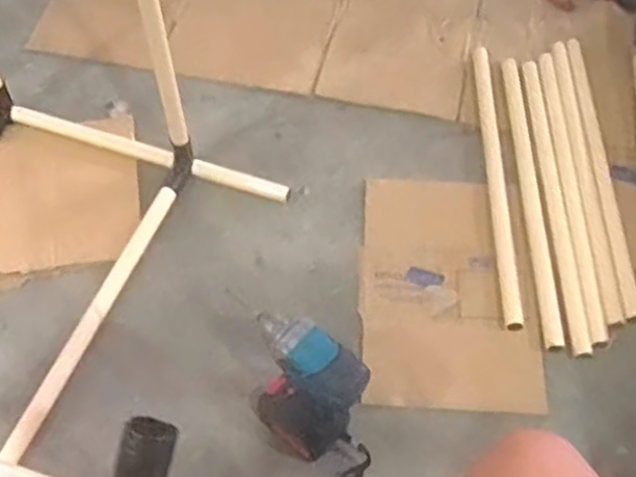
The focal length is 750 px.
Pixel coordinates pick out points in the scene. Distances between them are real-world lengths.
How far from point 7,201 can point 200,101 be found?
36.9 cm

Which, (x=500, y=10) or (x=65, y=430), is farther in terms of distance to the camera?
(x=500, y=10)

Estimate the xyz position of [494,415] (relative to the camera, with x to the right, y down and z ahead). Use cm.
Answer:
(24.0, 24.1, 101.9)

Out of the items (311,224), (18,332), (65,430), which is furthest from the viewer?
(311,224)

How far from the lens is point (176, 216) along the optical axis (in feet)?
3.943

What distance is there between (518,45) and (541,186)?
0.990ft

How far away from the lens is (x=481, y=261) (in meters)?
1.168

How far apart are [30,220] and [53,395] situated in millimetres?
314

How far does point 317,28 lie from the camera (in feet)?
4.836

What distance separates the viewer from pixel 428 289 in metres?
1.146

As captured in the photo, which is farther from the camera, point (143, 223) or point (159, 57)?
point (143, 223)

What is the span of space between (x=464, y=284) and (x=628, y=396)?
279mm

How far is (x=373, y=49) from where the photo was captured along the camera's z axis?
4.682 ft

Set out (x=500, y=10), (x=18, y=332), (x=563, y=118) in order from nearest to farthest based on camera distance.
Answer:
(x=18, y=332) → (x=563, y=118) → (x=500, y=10)

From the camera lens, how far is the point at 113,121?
1.307 meters

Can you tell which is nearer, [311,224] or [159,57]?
[159,57]

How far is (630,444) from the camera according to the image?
3.376 feet

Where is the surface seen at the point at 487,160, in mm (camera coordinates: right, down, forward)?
(280, -127, 1264)

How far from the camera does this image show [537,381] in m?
1.069

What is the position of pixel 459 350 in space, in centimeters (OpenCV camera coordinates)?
(20.6, 16.4, 109.4)

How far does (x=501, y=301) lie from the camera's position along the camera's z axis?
3.706ft

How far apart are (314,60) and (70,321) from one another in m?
0.661

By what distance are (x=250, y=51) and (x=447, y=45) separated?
0.366 metres
